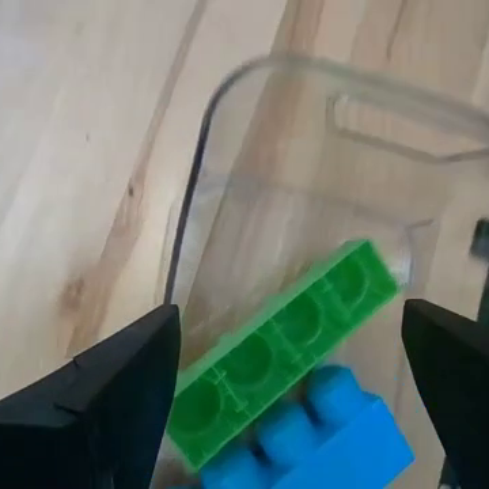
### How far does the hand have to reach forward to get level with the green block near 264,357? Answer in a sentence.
The green block near 264,357 lies ahead of the gripper tips, along the gripper axis, by 6.8 cm.

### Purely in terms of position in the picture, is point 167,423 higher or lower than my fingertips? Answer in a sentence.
Point 167,423 is lower in the picture.

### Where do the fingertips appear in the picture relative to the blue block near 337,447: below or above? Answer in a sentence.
The fingertips appear above the blue block near 337,447 in the picture.

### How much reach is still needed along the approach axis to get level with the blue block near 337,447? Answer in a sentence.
The along-axis distance from the fingertips to the blue block near 337,447 works out to 6.5 cm.

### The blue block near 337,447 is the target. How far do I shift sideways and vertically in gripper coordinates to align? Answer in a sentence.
The sideways and vertical offset from the gripper's axis to the blue block near 337,447 is 3.3 cm to the right and 10.2 cm down.

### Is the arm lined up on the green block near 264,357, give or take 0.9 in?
no

